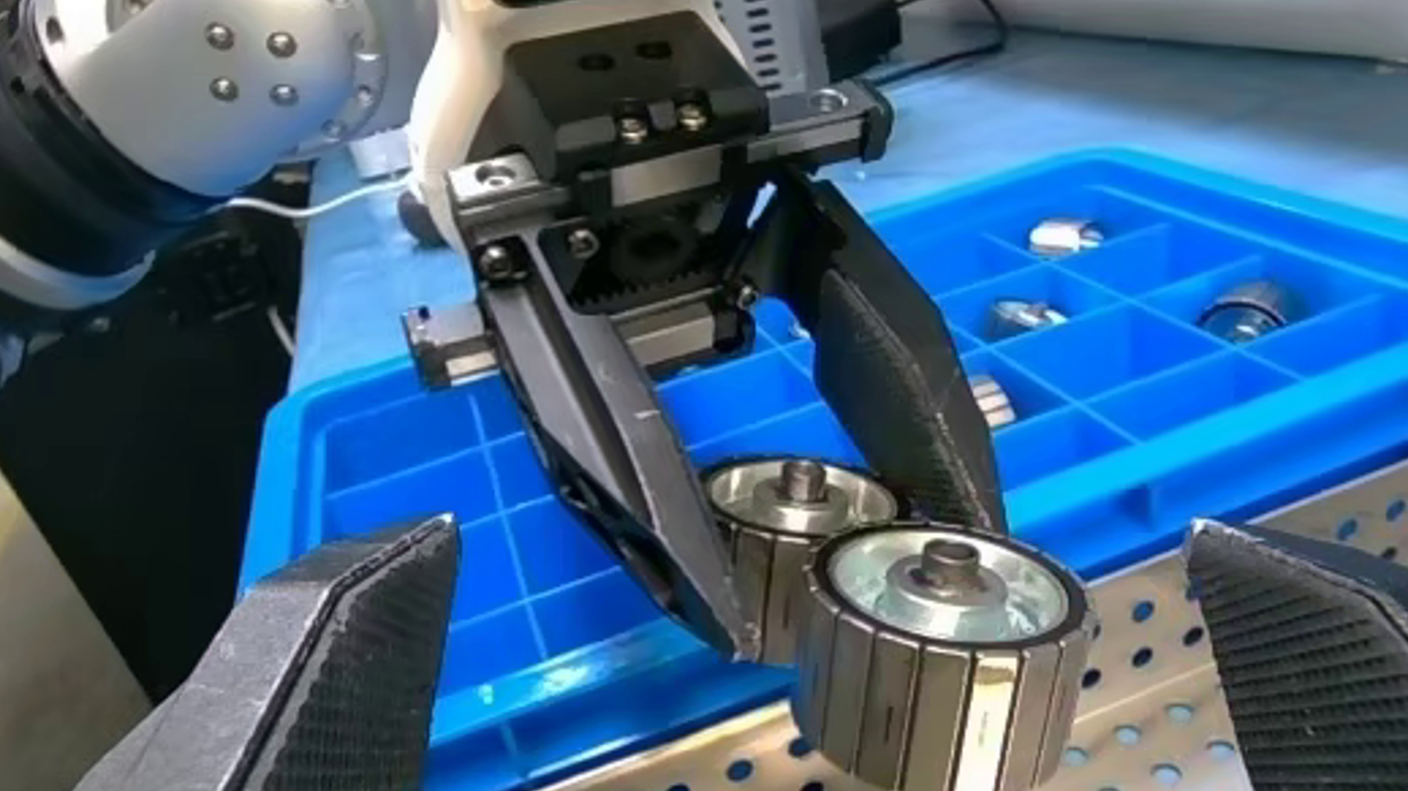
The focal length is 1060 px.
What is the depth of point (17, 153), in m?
0.228
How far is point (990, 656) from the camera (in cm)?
11.5
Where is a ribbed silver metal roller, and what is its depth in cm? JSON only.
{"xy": [944, 634], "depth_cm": 12.0}
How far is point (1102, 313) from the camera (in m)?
0.359
